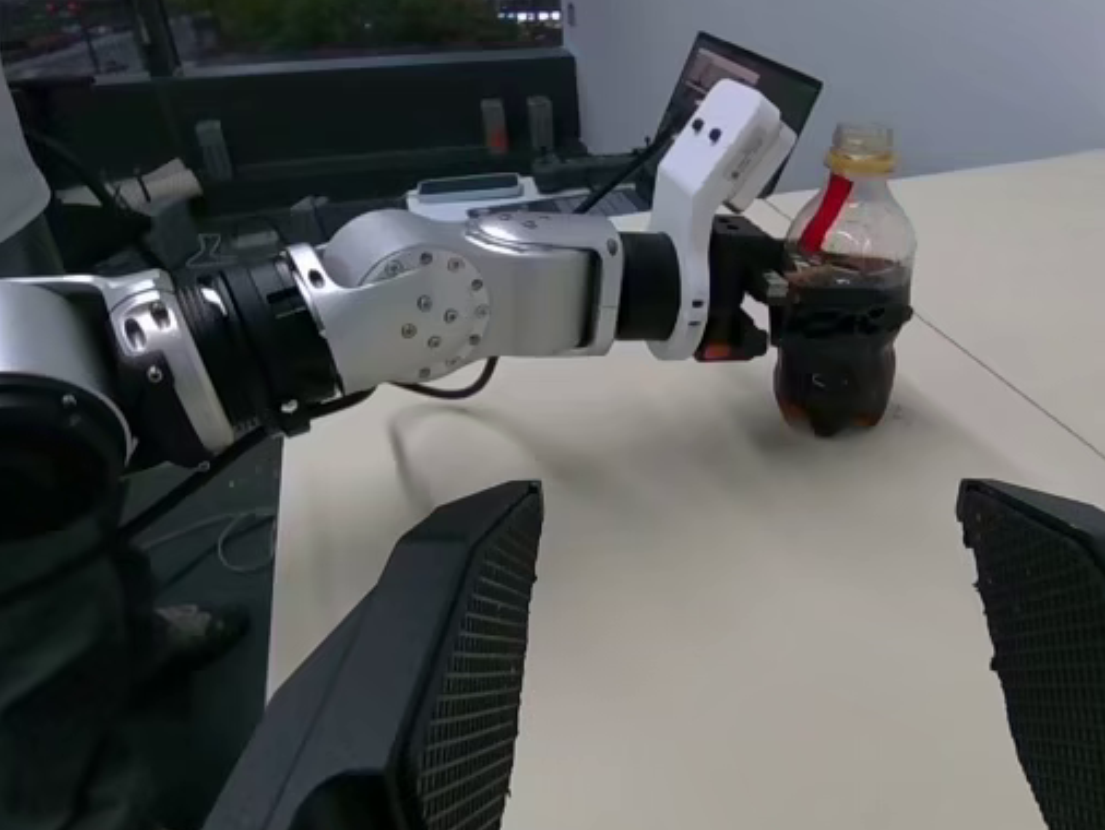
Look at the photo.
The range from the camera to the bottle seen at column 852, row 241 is 38.3 cm.
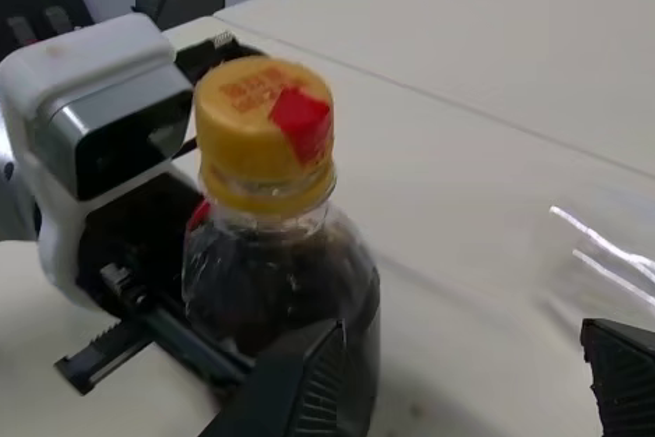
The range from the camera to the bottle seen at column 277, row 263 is 14.1 cm.
